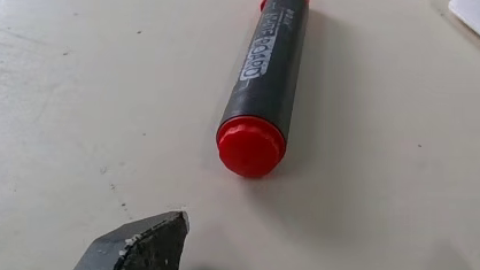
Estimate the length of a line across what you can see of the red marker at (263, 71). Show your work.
Actual size: about 1.8 cm
Edge pixels: (241, 68), (296, 77)
Size in the image = sqrt((296 - 241)^2 + (77 - 68)^2) = 56 px
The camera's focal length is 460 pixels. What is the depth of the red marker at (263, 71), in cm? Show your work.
Depth = focal length * actual size / size in the image = 460 * 1.8 / 56 = 14.8 cm
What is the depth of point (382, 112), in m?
0.157
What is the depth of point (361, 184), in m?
0.130
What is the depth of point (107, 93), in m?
0.145
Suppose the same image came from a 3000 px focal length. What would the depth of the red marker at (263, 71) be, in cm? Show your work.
Depth = focal length * actual size / size in the image = 3000 * 1.8 / 56 = 96.4 cm
